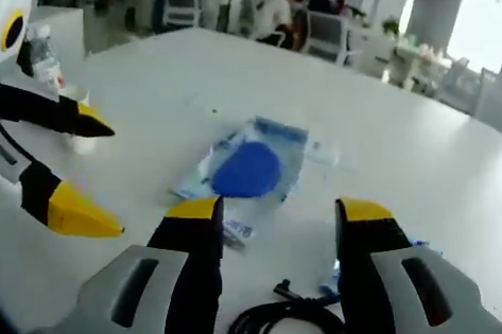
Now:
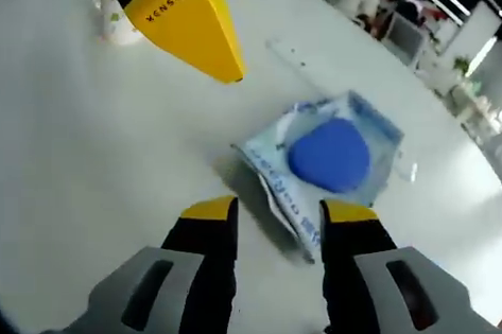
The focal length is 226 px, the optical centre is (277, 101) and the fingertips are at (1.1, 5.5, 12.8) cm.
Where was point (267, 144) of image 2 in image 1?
[195, 183]
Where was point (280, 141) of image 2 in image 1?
[204, 177]
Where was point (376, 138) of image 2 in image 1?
[283, 145]
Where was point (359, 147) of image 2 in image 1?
[268, 158]
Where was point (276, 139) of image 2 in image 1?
[200, 177]
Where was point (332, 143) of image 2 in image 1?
[245, 163]
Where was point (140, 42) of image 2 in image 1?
[92, 144]
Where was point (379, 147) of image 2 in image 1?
[287, 151]
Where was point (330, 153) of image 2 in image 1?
[243, 171]
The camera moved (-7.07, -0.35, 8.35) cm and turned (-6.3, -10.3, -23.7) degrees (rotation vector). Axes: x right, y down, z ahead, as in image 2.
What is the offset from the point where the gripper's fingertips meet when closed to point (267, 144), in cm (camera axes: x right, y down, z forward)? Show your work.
Same point in image 1: (195, 183)
Lens distortion: too large to triangulate
Depth ≈ 18.1 cm
Right of the camera = (x - centre x) × depth / focal length = (267 - 277) × 18.1 / 226 = -0.8 cm
Down from the camera = (y - centre y) × depth / focal length = (144 - 101) × 18.1 / 226 = 3.4 cm
From the fingertips = (right, down, depth) - fingertips = (-0.8, 3.4, 18.1) - (1.1, 5.5, 12.8) = (-1.9, -2.1, 5.3) cm
Between the fingers? no
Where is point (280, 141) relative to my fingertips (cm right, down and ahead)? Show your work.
Same point in image 1: (204, 177)
Lens distortion: too large to triangulate
Depth ≈ 19.1 cm
Right of the camera = (x - centre x) × depth / focal length = (280 - 277) × 19.1 / 226 = 0.3 cm
Down from the camera = (y - centre y) × depth / focal length = (141 - 101) × 19.1 / 226 = 3.4 cm
From the fingertips = (right, down, depth) - fingertips = (0.3, 3.4, 19.1) - (1.1, 5.5, 12.8) = (-0.8, -2.1, 6.3) cm
Between the fingers? no
